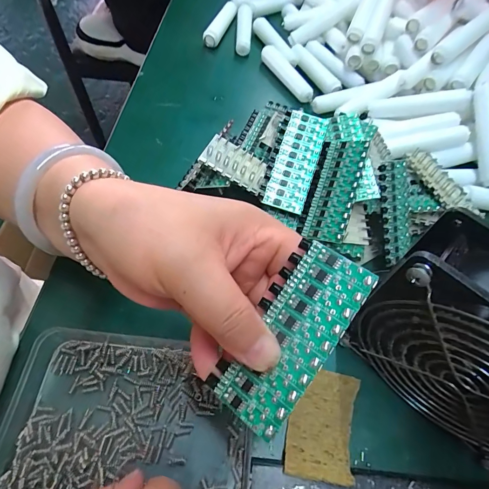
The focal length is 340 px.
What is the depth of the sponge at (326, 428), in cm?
20.5
